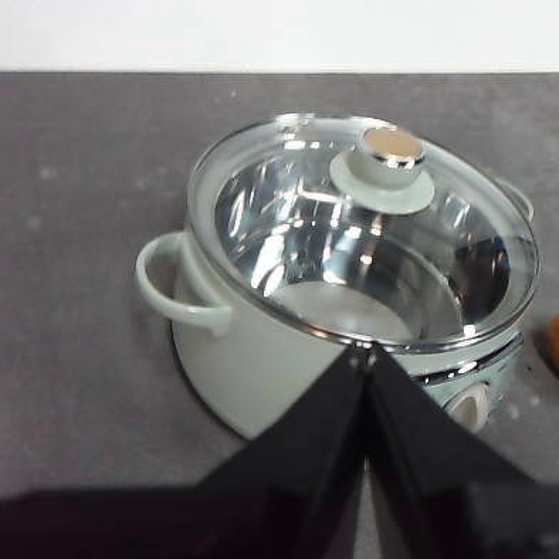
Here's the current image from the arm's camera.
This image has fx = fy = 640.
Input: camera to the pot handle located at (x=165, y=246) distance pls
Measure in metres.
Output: 0.394 m.
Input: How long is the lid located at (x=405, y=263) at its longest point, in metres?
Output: 0.235 m.
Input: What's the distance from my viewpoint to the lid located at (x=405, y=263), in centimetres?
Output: 53.5 cm.
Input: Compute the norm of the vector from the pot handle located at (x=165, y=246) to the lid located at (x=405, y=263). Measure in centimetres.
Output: 21.1 cm.
